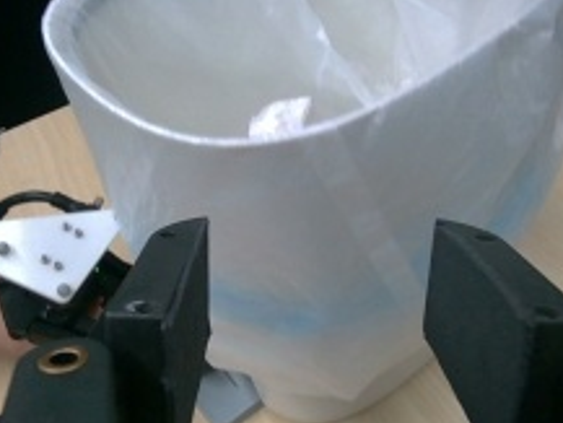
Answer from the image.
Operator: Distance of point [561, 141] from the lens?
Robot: Approximately 25 cm
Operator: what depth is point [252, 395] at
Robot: Approximately 36 cm
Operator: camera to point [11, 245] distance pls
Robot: Approximately 27 cm
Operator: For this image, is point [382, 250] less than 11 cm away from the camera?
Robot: No
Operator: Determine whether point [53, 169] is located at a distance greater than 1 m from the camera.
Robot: No
